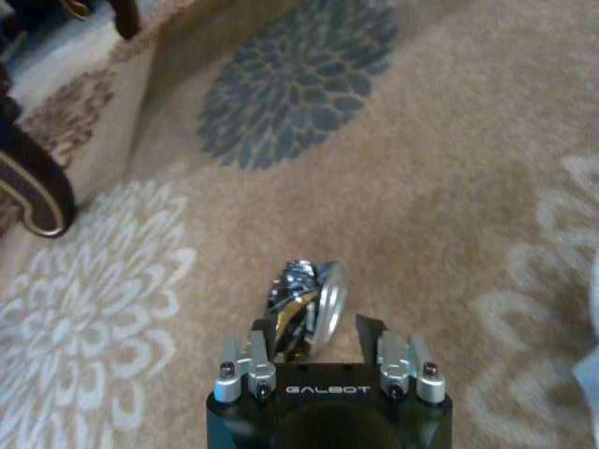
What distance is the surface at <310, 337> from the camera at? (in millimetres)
253 mm from the camera.
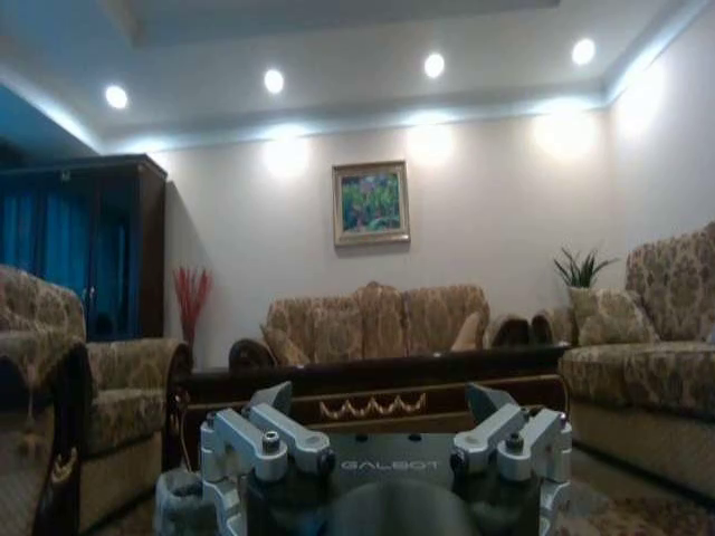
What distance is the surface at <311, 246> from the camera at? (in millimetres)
3757 mm from the camera.
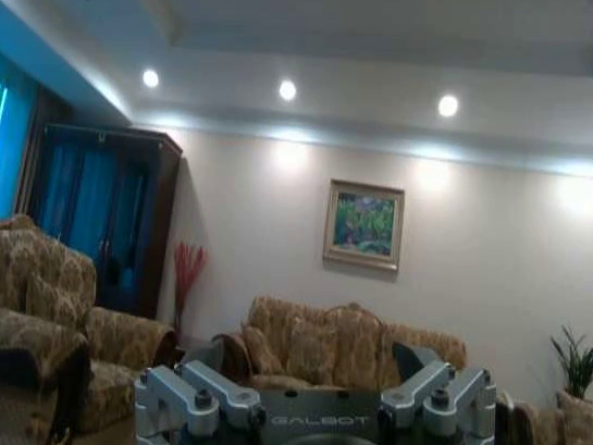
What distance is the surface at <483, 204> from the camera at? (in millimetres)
3600 mm from the camera.
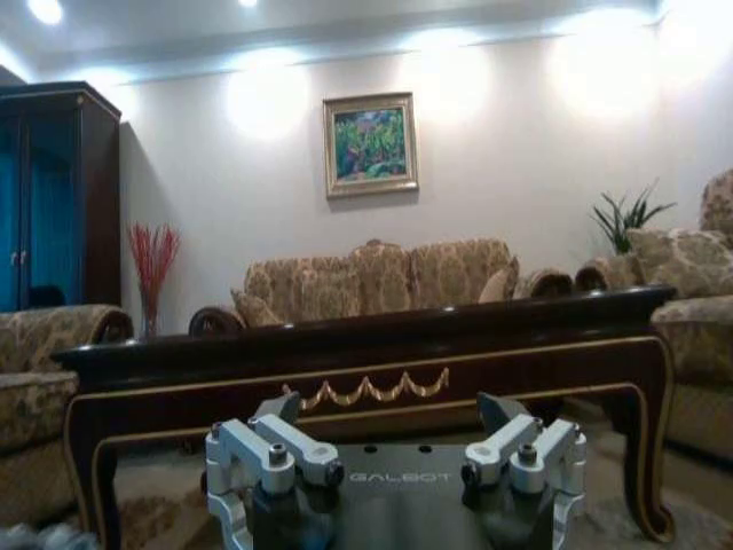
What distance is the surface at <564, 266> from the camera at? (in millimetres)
3052 mm from the camera.
